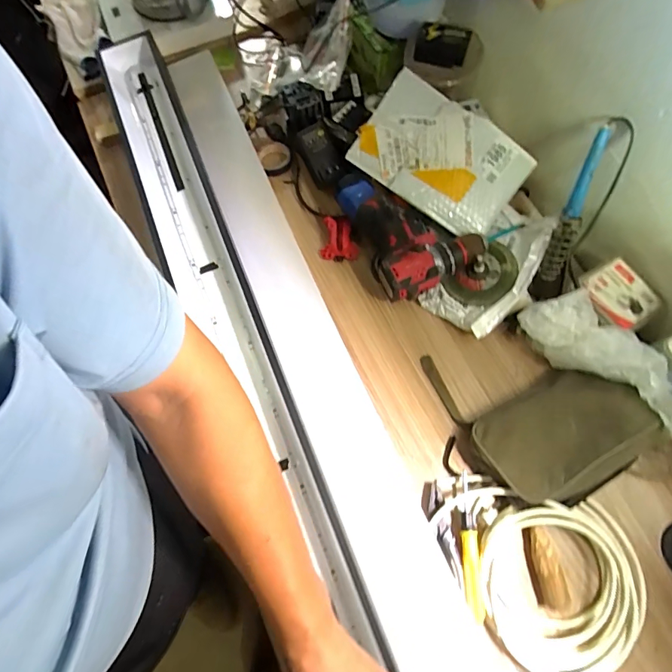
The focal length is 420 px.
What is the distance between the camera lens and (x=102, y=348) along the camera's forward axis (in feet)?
0.72

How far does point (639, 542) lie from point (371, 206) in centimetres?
53.6

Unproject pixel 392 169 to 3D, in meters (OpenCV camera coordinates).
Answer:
(0.079, -0.235, 0.592)

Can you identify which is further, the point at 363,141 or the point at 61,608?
the point at 363,141

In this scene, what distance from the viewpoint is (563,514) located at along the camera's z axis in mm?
473

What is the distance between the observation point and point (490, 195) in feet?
1.95

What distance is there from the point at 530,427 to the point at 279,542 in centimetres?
33.4

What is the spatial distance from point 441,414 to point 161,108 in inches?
26.33

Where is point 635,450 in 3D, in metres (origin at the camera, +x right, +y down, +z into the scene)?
(0.327, 0.125, 0.458)

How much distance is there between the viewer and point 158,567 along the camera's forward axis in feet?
1.24

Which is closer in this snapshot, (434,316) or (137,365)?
(137,365)

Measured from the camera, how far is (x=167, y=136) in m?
0.69

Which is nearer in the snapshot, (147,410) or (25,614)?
(25,614)

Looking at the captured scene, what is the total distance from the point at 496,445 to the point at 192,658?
1.21 meters

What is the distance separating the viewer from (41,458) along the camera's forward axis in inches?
7.01

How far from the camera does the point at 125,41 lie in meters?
0.72

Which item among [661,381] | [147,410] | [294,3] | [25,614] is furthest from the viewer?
[294,3]

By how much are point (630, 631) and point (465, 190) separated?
55.6cm

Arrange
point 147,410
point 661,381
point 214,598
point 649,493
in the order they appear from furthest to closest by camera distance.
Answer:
point 214,598
point 649,493
point 661,381
point 147,410

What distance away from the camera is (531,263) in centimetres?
57.8

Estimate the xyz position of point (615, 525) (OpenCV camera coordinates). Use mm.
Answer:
(333, 226, 500)

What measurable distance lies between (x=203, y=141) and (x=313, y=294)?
13.03 inches

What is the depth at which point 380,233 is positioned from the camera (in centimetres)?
60.7
